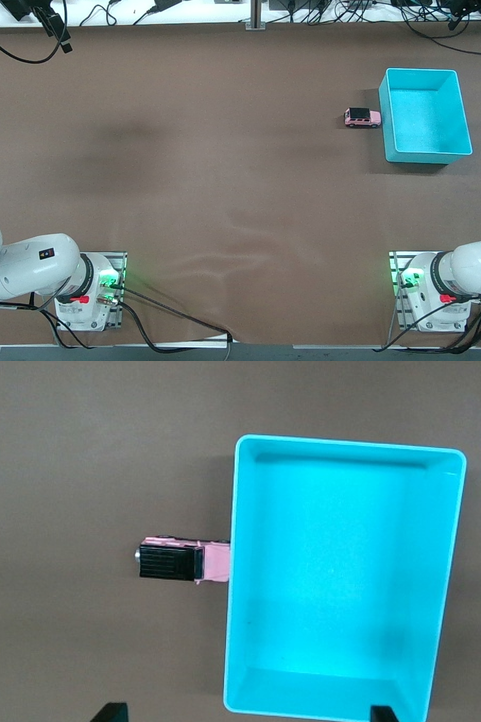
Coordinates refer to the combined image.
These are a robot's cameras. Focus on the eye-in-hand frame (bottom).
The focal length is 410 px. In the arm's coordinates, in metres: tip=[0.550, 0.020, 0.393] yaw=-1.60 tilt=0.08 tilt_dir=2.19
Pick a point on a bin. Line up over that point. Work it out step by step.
Bin: pixel (340, 579)
Going straight down, the gripper lands at: (288, 559)
Gap right in the image ≈ 0.071 m
Gap up in the image ≈ -0.026 m
Image right, in the arm's axes = (cos(yaw), sin(yaw)) = (cos(-1.60), sin(-1.60)) = (-0.029, -1.000)
Image up, in the arm's axes = (-sin(yaw), cos(yaw)) = (1.000, -0.029)
Move = gap right × image right + gap up × image up = 0.071 × (-0.029, -1.000) + (-0.026) × (1.000, -0.029) = (-0.028, -0.070) m
New position = tip + move = (0.550, 0.020) + (-0.028, -0.070) = (0.522, -0.050) m
Length of the move = √((-0.028)² + (-0.070)²) = 0.075 m
Already lined up (within 0.02 m)? 0.075 ≥ 0.02, so no
